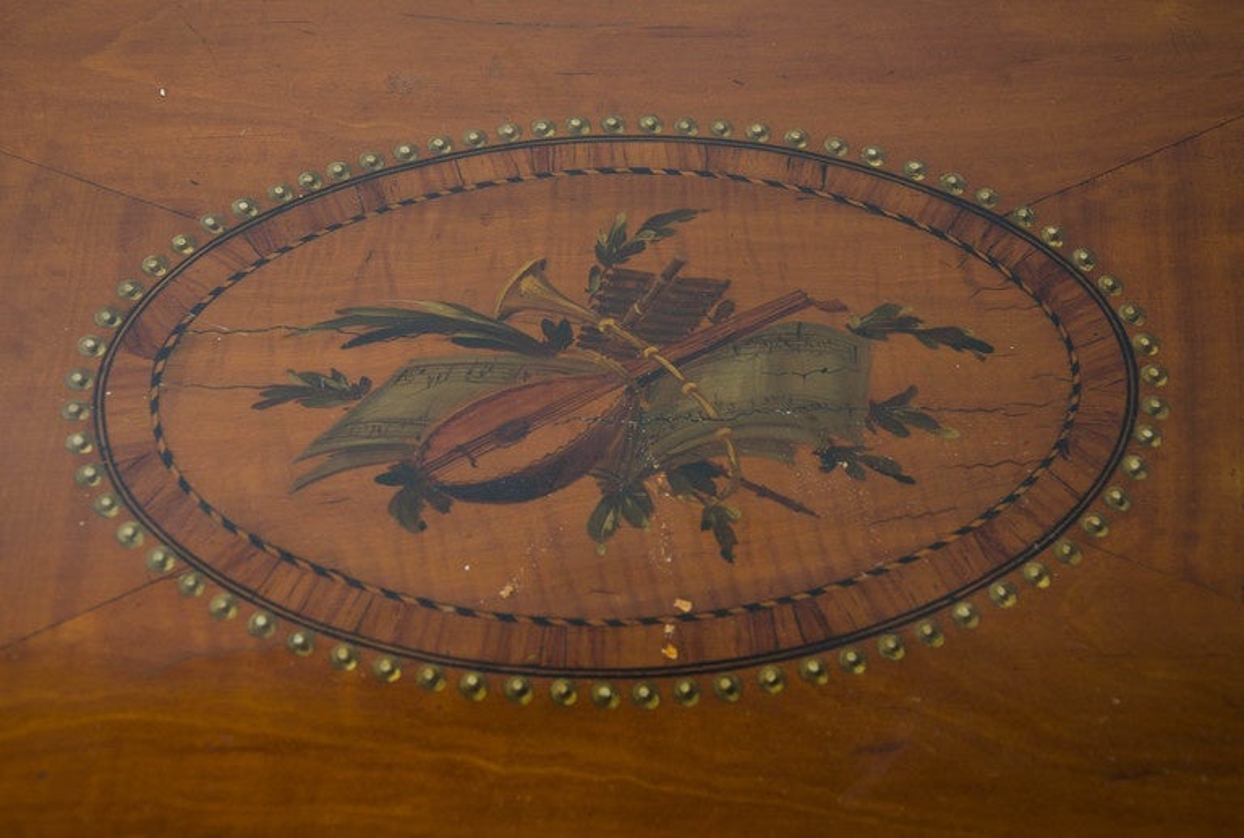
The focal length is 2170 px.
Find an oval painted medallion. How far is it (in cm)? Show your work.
Pixel: (613, 404)
Endpoints: (94, 412), (1131, 396)
Apparent span = √((1131 − 94)² + (412 − 396)²) = 1037 px
Real span ≈ 30.0 cm
Distance = focal length × real span ÷ apparent span = 2170 × 30.0 ÷ 1037 = 62.8 cm
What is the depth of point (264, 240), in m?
0.669
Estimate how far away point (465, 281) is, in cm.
66.1
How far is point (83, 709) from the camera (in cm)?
56.9
